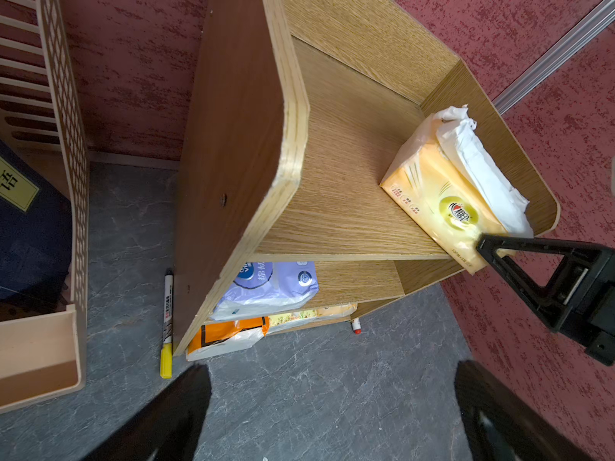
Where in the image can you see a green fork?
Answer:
The camera can't see the green fork from here.
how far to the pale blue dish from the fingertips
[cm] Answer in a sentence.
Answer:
The camera can't see the pale blue dish from here.
